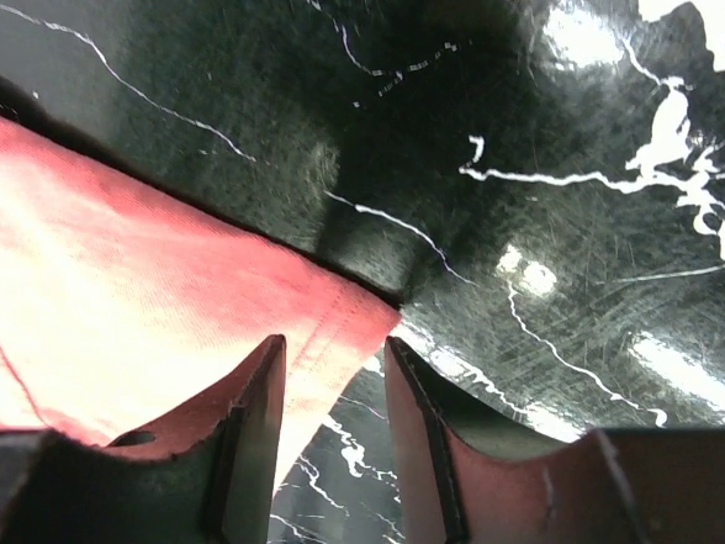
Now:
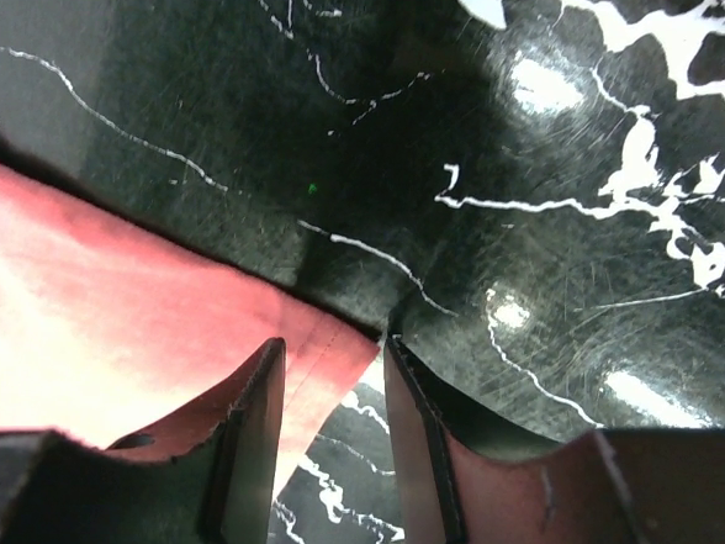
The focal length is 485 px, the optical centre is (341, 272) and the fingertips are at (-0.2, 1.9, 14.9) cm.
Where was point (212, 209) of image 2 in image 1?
[241, 179]
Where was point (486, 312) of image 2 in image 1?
[507, 283]
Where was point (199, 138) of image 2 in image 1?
[227, 110]
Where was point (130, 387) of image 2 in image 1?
[163, 347]
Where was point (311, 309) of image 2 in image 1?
[335, 277]
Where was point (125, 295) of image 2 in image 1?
[158, 261]
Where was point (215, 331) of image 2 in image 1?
[243, 296]
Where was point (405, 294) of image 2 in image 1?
[427, 264]
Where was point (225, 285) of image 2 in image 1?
[252, 253]
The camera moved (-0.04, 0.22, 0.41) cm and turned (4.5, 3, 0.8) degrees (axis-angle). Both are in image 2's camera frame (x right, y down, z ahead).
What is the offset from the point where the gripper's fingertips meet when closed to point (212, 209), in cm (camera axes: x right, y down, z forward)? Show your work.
Match in image 1: (241, 179)
Lens distortion: small, but the shift is too small to rely on once the turn is undone
Depth ~ 14.2 cm
Right of the camera = (x - centre x) * depth / focal length = (212 - 341) * 14.2 / 485 = -3.8 cm
Down from the camera = (y - centre y) * depth / focal length = (209 - 272) * 14.2 / 485 = -1.8 cm
From the fingertips = (right, down, depth) - fingertips = (-3.8, -1.8, 14.2) - (-0.2, 1.9, 14.9) = (-3.6, -3.7, -0.7) cm
Would the fingertips close on that exact spot? no
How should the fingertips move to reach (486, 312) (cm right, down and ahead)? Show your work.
Match in image 1: (507, 283)
Lens distortion: small
With the camera's turn undone = (507, 283) rotated by (-4.5, -3, -0.8) degrees = (480, 319)
Parallax in y = 319 - 312 = 7 px, too small to triangulate
Depth ~ 14.2 cm
Right of the camera = (x - centre x) * depth / focal length = (486 - 341) * 14.2 / 485 = 4.2 cm
Down from the camera = (y - centre y) * depth / focal length = (312 - 272) * 14.2 / 485 = 1.2 cm
From the fingertips = (right, down, depth) - fingertips = (4.2, 1.2, 14.2) - (-0.2, 1.9, 14.9) = (4.4, -0.7, -0.7) cm
Would the fingertips close on that exact spot? maybe
